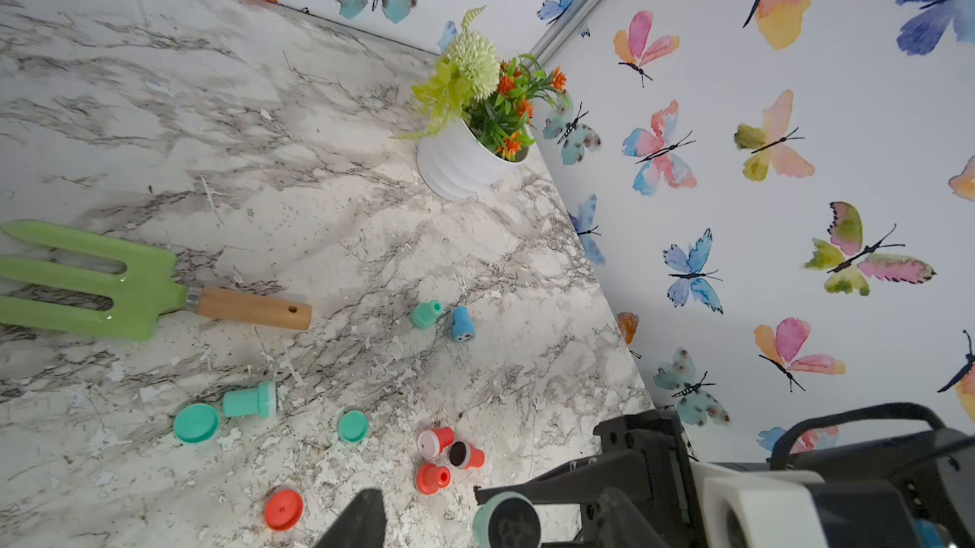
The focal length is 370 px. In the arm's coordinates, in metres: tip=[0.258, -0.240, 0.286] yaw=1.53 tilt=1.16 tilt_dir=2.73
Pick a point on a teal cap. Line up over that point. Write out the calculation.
Teal cap: at (197, 423)
Going straight down, the gripper lands at: (252, 526)
Gap right in the image ≈ -0.055 m
Gap up in the image ≈ 0.060 m
Image right, in the arm's axes = (cos(yaw), sin(yaw)) = (cos(1.53), sin(1.53)) = (0.041, 0.999)
Image up, in the arm's axes = (-sin(yaw), cos(yaw)) = (-0.999, 0.041)
Move = gap right * image right + gap up * image up = -0.055 * (0.041, 0.999) + 0.060 * (-0.999, 0.041) = (-0.062, -0.052) m
Goal = tip + move = (0.258, -0.240) + (-0.062, -0.052) = (0.196, -0.292) m
Distance to move = sqrt((-0.062)^2 + (-0.052)^2) = 0.081 m
Lined up before moving (within 0.02 m)? 0.081 >= 0.02, so no
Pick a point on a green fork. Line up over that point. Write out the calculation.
Green fork: at (142, 290)
Going straight down, the gripper lands at: (252, 526)
Gap right in the image ≈ -0.118 m
Gap up in the image ≈ 0.139 m
Image right, in the arm's axes = (cos(yaw), sin(yaw)) = (cos(1.53), sin(1.53)) = (0.041, 0.999)
Image up, in the arm's axes = (-sin(yaw), cos(yaw)) = (-0.999, 0.041)
Move = gap right * image right + gap up * image up = -0.118 * (0.041, 0.999) + 0.139 * (-0.999, 0.041) = (-0.144, -0.112) m
Goal = tip + move = (0.258, -0.240) + (-0.144, -0.112) = (0.114, -0.352) m
Distance to move = sqrt((-0.144)^2 + (-0.112)^2) = 0.182 m
Lined up before moving (within 0.02 m)? 0.182 >= 0.02, so no
